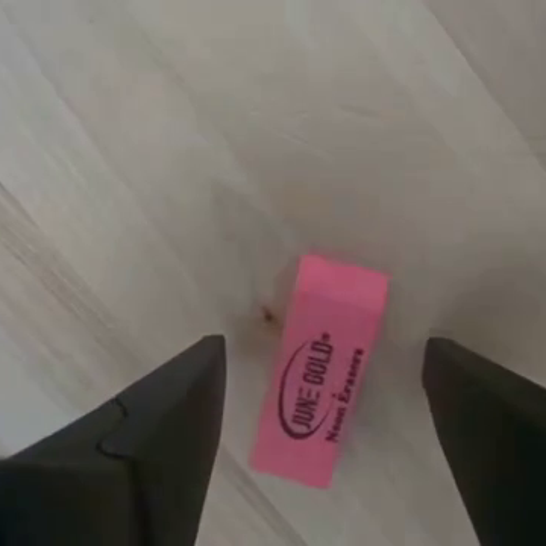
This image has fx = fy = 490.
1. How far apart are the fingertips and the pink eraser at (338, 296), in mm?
17
